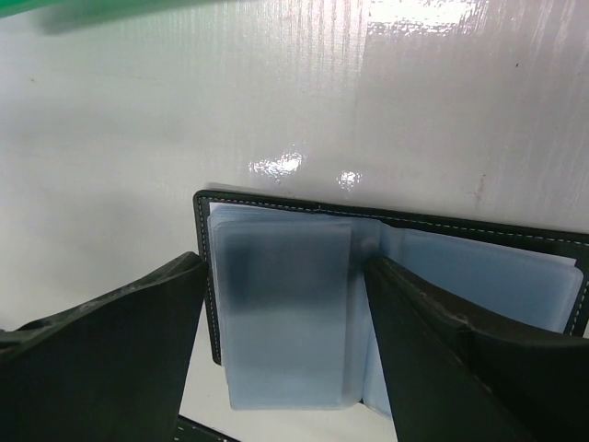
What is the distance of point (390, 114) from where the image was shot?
0.131 meters

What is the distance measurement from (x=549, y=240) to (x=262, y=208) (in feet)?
0.356

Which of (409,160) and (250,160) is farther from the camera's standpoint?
(250,160)

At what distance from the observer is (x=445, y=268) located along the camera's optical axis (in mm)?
135

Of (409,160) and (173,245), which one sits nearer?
(409,160)

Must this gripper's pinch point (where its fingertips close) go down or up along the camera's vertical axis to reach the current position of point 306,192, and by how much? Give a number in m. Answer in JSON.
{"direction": "up", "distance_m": 0.029}

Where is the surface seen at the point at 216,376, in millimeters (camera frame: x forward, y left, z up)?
(218, 46, -96)

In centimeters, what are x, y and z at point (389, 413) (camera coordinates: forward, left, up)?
(16.4, -4.5, -8.9)

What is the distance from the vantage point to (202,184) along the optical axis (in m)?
0.170

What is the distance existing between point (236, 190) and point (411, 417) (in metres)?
0.111

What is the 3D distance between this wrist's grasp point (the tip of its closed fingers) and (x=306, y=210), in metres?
0.024

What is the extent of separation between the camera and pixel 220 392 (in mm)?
223

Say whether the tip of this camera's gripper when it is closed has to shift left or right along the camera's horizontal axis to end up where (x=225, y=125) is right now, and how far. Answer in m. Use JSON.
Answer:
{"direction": "left", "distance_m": 0.026}

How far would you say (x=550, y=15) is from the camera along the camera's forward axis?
105mm

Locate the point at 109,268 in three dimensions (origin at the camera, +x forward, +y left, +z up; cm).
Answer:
(21.6, 11.0, -3.0)

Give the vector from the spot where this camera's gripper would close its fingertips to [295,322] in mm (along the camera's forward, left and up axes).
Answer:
(2, -4, -25)

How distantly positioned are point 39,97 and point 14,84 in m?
0.017

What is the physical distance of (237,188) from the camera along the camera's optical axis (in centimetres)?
16.4

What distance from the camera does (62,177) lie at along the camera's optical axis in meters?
0.202

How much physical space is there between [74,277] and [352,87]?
8.31 inches

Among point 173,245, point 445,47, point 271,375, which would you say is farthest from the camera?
point 173,245

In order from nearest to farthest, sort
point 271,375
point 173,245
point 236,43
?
point 236,43 < point 271,375 < point 173,245

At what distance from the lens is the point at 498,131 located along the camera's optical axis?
0.395ft

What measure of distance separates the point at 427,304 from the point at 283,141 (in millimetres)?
87

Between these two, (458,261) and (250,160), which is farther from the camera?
(250,160)

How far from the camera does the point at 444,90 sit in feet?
0.400

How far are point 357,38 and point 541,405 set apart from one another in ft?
0.383
